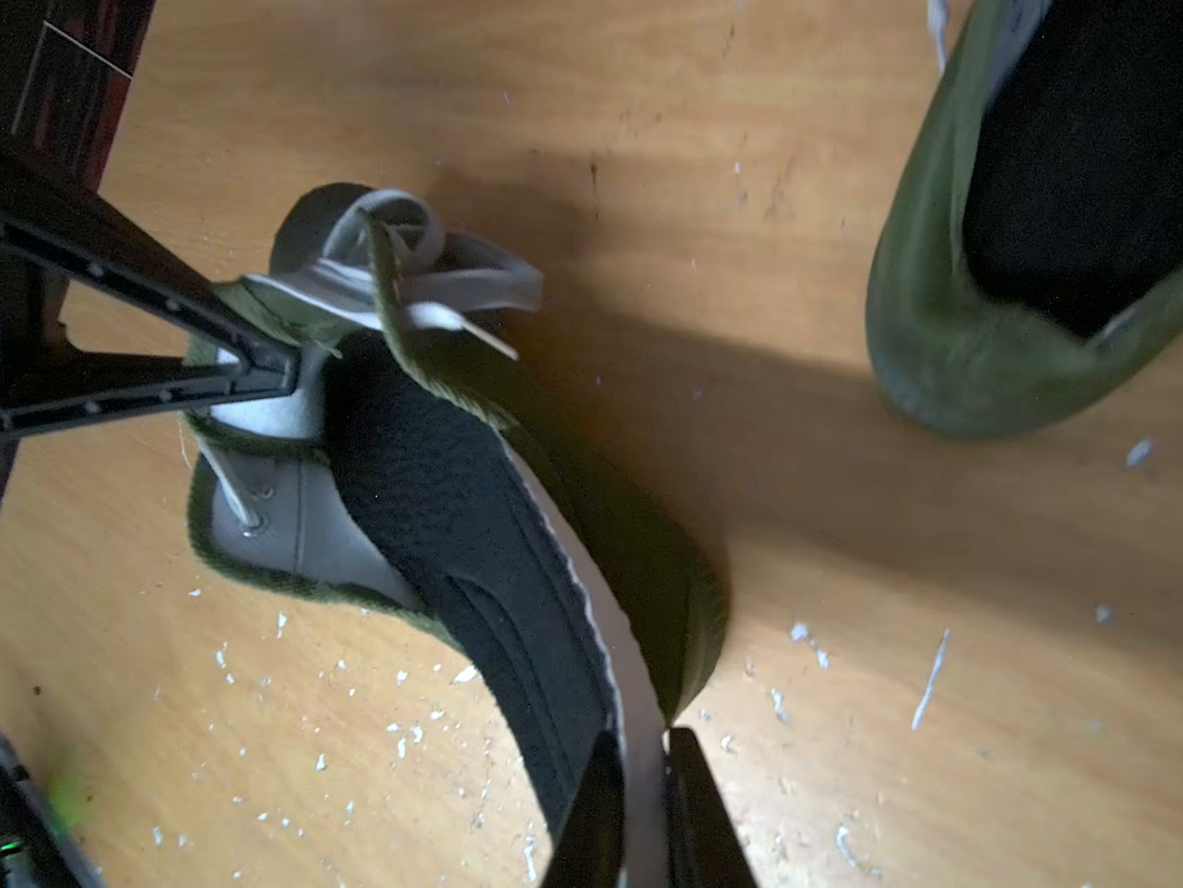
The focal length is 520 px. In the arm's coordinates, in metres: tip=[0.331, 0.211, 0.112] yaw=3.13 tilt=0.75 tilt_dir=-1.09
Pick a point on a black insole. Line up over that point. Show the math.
Black insole: pixel (1153, 101)
Where the gripper would land: (747, 663)
Gap right in the image ≈ 0.119 m
Gap up in the image ≈ 0.149 m
Image right, in the arm's axes = (cos(yaw), sin(yaw)) = (cos(3.13), sin(3.13)) = (-1.000, 0.012)
Image up, in the arm's axes = (-sin(yaw), cos(yaw)) = (-0.012, -1.000)
Move = gap right × image right + gap up × image up = 0.119 × (-1.000, 0.012) + 0.149 × (-0.012, -1.000) = (-0.121, -0.148) m
New position = tip + move = (0.331, 0.211) + (-0.121, -0.148) = (0.210, 0.063) m
Length of the move = √((-0.121)² + (-0.148)²) = 0.191 m
Lined up before the move (within 0.02 m)? 0.191 ≥ 0.02, so no
